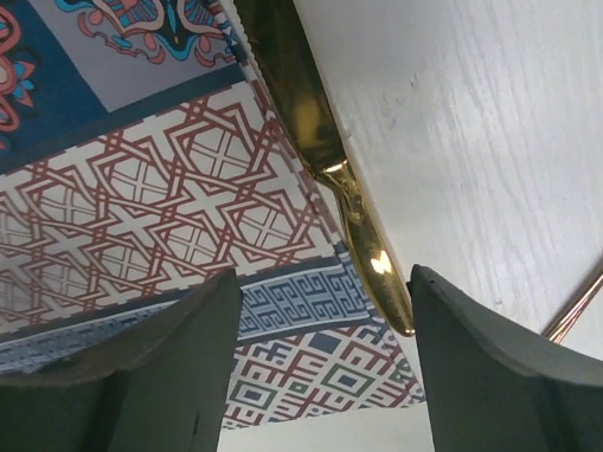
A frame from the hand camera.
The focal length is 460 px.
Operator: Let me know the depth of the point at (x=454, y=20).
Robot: 141 millimetres.
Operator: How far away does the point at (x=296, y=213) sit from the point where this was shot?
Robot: 190 millimetres.
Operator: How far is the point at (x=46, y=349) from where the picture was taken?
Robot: 275 millimetres.
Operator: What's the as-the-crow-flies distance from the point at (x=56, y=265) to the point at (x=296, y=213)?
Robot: 125 millimetres.
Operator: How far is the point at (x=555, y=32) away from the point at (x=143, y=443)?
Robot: 155 millimetres.
